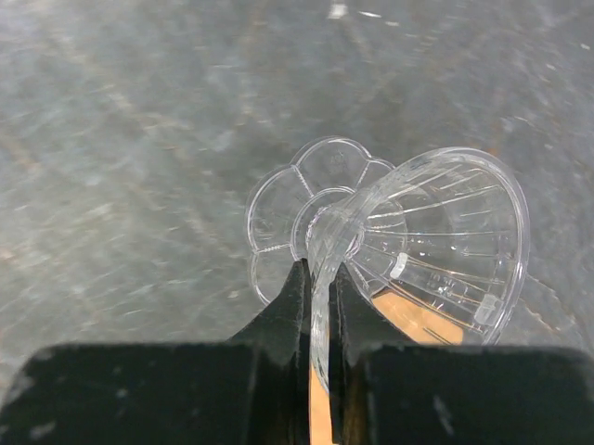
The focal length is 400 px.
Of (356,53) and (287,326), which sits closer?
(287,326)

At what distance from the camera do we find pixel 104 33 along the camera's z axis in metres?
0.174

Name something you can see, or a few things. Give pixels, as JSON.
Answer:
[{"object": "clear ribbed plastic dripper", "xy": [441, 236]}]

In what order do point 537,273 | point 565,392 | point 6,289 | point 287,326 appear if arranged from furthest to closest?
point 537,273 → point 6,289 → point 287,326 → point 565,392

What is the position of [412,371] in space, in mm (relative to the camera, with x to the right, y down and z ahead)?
(9, 12, 32)

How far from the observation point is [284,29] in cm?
19.1

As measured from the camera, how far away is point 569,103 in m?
0.246

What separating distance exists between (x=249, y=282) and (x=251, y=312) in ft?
0.066

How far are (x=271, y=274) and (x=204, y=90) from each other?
0.105 m

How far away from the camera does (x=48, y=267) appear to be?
0.201 metres

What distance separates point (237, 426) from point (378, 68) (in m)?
0.207

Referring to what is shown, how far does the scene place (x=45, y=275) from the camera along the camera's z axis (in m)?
0.202

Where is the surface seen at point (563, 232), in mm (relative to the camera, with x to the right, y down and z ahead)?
(198, 7, 283)

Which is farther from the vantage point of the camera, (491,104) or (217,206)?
(491,104)

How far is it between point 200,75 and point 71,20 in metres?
0.053

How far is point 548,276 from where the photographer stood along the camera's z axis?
29.4 centimetres

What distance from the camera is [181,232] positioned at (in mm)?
211

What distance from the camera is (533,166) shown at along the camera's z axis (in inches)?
10.06
